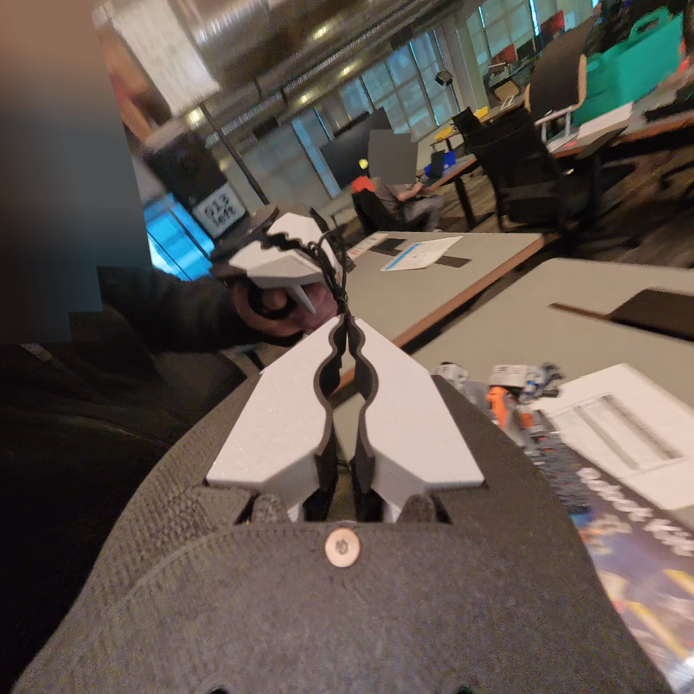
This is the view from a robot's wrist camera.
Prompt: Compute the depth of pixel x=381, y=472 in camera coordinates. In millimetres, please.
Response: Around 71 mm.

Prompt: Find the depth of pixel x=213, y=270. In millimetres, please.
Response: Maybe 231 mm.

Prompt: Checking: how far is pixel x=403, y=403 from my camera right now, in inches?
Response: Estimated at 3.3 in.

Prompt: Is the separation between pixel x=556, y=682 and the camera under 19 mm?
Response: no

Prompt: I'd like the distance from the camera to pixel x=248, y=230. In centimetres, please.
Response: I'd say 24.6 cm.

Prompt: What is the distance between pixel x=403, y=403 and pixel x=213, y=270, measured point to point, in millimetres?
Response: approx 206 mm

